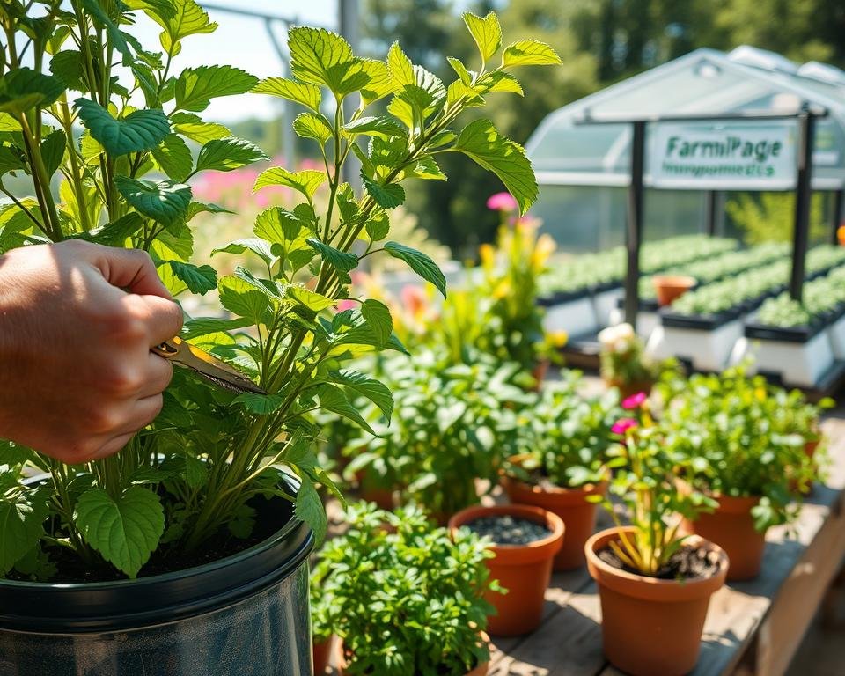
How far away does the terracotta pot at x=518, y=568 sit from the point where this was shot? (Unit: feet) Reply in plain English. The terracotta pot at x=518, y=568 appears at a camera distance of 4.7 ft.
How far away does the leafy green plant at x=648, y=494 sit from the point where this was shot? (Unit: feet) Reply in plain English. The leafy green plant at x=648, y=494 appears at a camera distance of 4.8 ft.
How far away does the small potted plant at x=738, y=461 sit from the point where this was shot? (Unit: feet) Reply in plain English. The small potted plant at x=738, y=461 appears at a camera distance of 5.2 ft.
